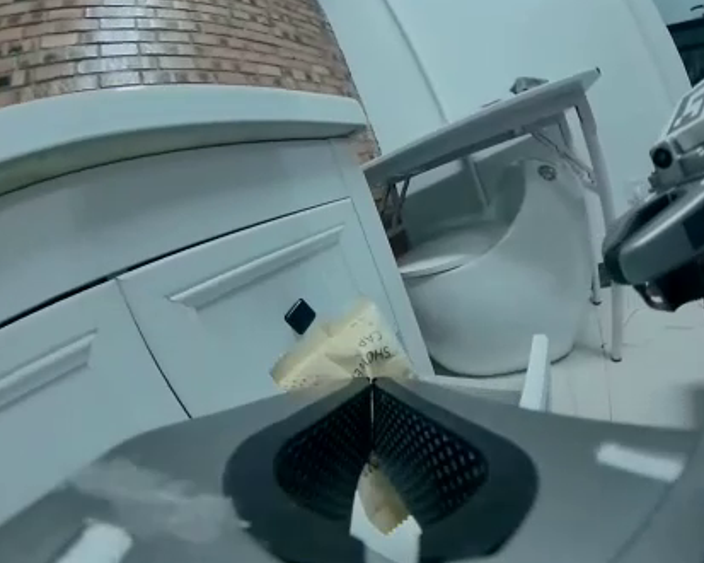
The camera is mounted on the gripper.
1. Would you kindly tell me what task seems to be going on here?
Handling a shower cap packet
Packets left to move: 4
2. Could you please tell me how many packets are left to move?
4 packets
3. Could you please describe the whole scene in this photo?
The view is from a gripper in what looks like a bathroom, with its dark, textured fingers at the bottom of the frame near a yellowish paper packet. Behind it are white cabinetry with a pale countertop and a brick-patterned wall. To the right are a rounded white fixture that looks like a toilet, a white table-like stand and part of another grey and black device.
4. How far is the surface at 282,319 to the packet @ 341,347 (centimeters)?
15.3
